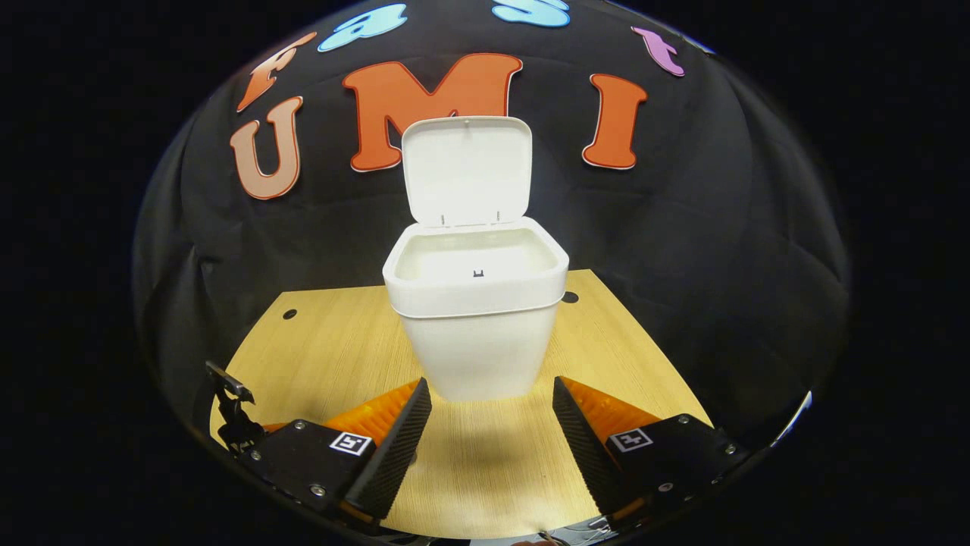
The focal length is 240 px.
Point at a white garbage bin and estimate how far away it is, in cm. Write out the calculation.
Pixel: (477, 333)
Opposite edges: (388, 258), (567, 258)
Span in pixels = 567 − 388 = 179 px
Physical span ≈ 19.8 cm
Distance from the camera = focal length × physical span / span in pixels = 240 × 19.8 / 179 = 26.5 cm
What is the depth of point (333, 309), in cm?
59.5
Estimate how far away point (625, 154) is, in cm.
44.2
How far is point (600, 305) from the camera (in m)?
0.601
